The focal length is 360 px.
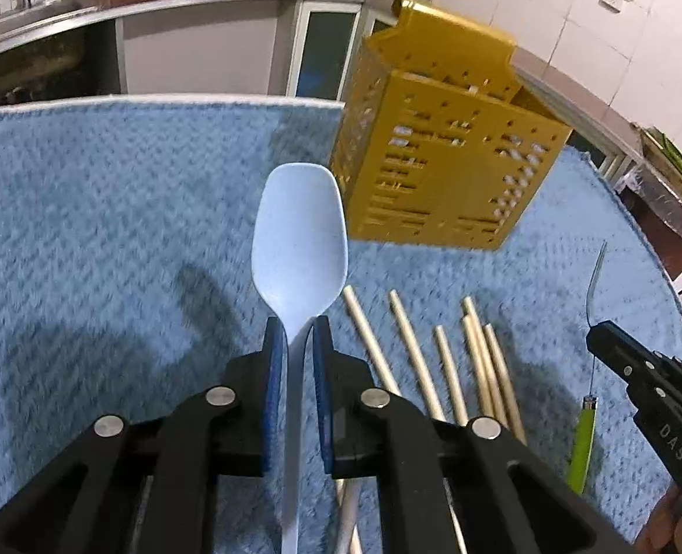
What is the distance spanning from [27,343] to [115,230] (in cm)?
10.2

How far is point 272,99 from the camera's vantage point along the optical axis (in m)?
0.367

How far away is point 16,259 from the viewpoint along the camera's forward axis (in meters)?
0.174

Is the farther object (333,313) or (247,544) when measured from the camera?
(333,313)

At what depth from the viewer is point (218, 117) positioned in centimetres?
32.2

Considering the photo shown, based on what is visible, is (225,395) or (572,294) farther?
(572,294)

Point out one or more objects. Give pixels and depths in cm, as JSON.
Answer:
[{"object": "blue towel", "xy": [34, 248], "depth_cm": 18.4}, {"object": "light blue plastic spoon", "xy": [300, 242], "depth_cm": 12.6}, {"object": "holder", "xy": [443, 149], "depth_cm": 21.1}]

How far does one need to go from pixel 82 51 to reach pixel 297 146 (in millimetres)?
840

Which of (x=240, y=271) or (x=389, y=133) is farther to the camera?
(x=240, y=271)

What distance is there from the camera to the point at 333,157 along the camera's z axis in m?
0.283

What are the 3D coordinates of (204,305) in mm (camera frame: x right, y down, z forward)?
(-81, 18, 203)

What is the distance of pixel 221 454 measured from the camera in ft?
0.204

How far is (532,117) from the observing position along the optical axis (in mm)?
196

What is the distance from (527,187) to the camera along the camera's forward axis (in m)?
0.248

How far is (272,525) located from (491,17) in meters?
1.847

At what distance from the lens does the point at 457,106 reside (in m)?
0.187

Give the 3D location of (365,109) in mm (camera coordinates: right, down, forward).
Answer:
(17, -104, 208)

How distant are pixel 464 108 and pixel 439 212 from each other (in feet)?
0.278
